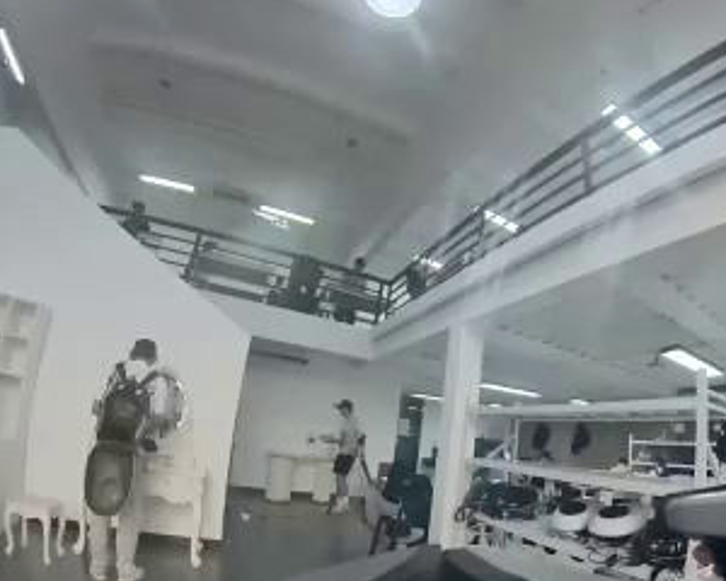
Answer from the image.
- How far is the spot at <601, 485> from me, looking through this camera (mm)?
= 1467
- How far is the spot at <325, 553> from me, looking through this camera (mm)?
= 3104
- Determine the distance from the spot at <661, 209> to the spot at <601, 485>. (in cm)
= 156.3
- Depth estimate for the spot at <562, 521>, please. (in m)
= 1.679
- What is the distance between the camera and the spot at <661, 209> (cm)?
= 158.7
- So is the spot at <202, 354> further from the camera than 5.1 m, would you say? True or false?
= false
